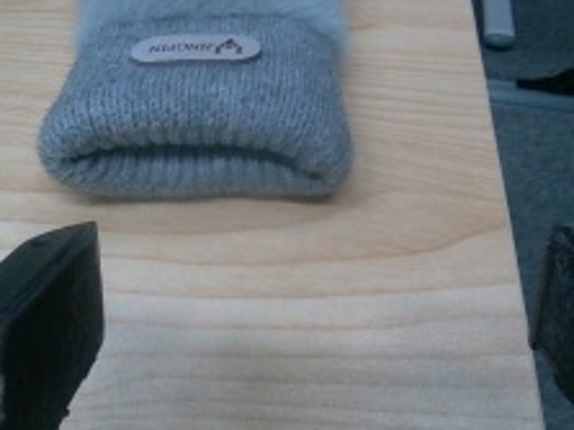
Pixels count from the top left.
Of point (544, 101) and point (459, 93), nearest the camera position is point (459, 93).
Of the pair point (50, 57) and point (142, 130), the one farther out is point (50, 57).
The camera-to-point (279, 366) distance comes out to 13.0 cm.
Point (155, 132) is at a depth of 14.2 cm.
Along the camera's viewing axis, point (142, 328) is 13.5 cm out.
